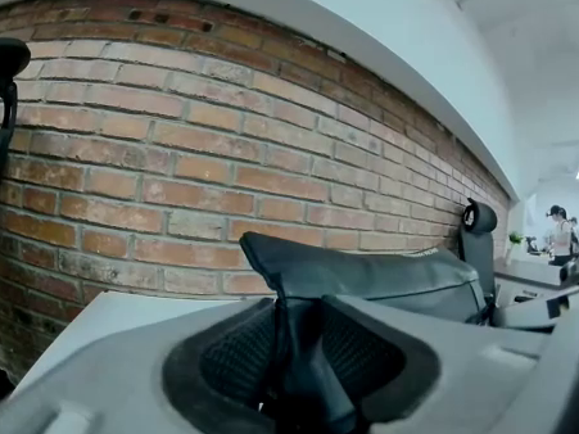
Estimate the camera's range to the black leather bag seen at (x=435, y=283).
14.9 cm
